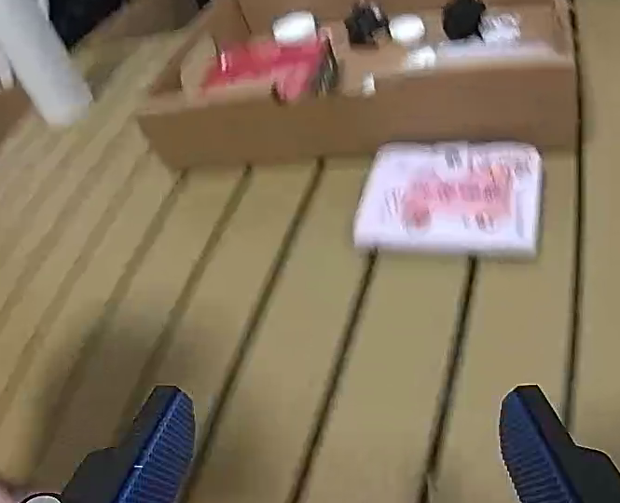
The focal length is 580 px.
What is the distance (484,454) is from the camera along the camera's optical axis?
23.6cm

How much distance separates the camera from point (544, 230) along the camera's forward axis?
0.301m

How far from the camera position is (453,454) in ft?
0.790

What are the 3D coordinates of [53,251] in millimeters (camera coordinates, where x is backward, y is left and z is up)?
(-443, 213, -1)

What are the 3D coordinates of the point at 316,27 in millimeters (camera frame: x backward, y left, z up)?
(-510, -4, 210)

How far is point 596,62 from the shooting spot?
38.0 centimetres

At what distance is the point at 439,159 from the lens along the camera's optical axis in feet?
1.103

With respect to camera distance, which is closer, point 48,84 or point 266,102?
point 266,102

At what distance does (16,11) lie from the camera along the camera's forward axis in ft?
1.600

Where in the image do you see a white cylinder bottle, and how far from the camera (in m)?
(31, 49), 0.519 m

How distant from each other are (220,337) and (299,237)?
0.080 meters

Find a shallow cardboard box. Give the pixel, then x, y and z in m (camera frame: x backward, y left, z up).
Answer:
(357, 120), at (-0.352, -0.029, 0.082)

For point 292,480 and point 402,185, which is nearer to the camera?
point 292,480

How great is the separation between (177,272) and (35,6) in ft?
1.164

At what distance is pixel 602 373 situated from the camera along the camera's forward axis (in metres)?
0.239

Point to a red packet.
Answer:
[268, 70]

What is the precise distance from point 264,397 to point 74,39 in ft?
2.223

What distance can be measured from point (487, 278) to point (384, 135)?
0.117 metres

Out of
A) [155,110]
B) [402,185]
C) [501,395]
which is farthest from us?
[155,110]

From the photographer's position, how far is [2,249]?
0.478 metres
